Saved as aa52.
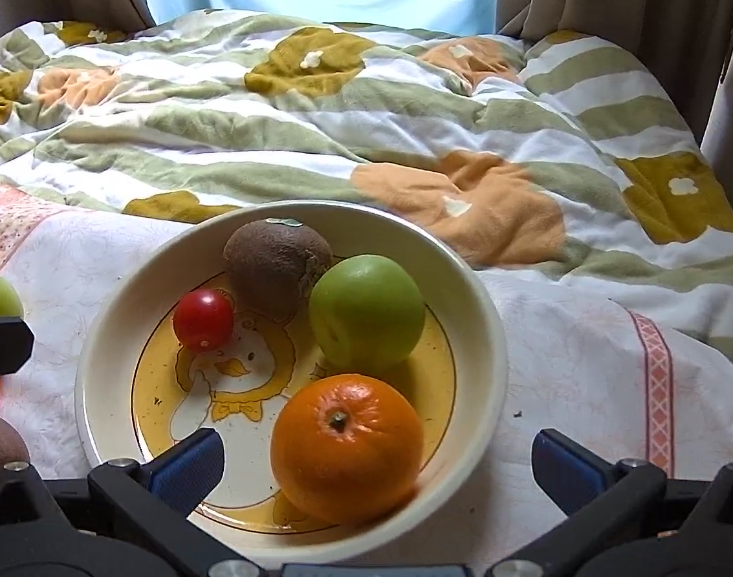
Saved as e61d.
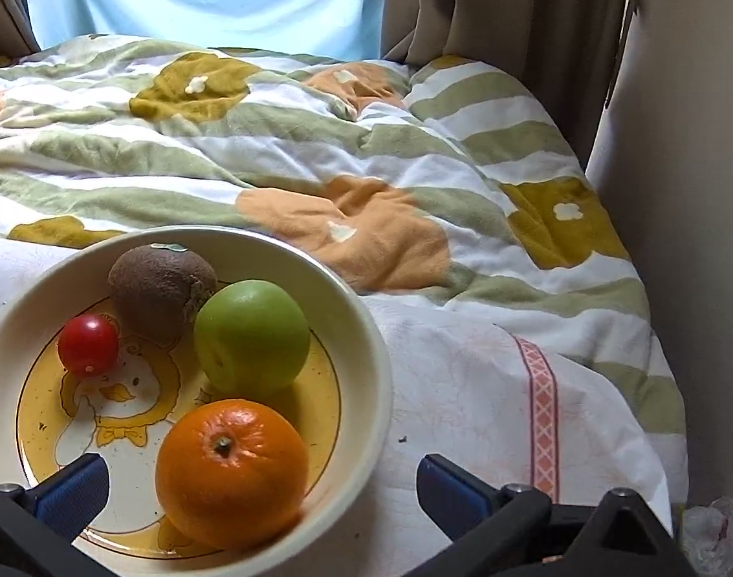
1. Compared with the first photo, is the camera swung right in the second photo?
Yes
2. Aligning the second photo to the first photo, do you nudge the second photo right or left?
Right
